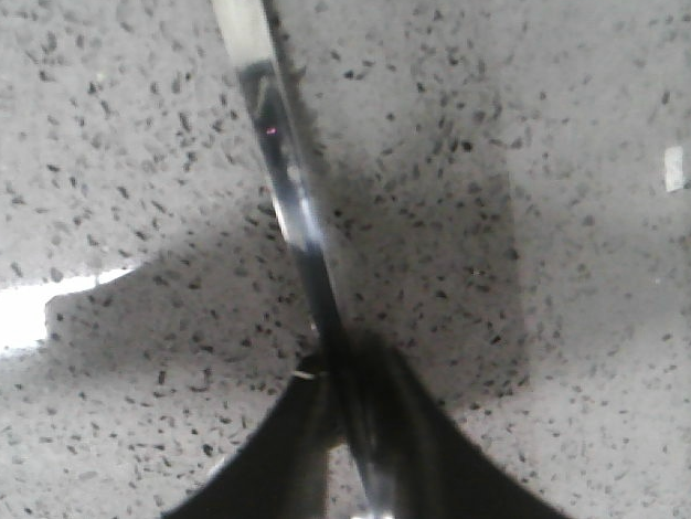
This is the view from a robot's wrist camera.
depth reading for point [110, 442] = 12.0 cm
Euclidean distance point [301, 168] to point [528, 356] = 7.0 cm
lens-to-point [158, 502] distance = 12.6 cm
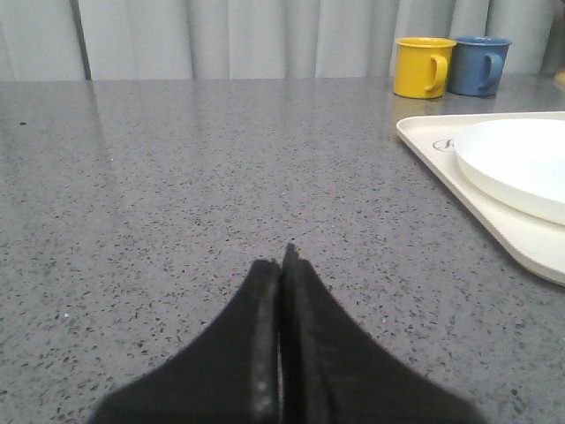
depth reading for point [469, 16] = 67.3 cm
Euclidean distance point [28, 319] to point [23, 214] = 11.7 cm
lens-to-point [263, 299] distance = 9.2 cm
